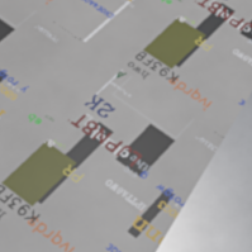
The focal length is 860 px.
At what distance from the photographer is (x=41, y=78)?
0.646 metres

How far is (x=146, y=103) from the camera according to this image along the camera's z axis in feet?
2.094

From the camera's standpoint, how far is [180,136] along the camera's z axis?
62.4 centimetres

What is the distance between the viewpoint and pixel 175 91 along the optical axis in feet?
2.119
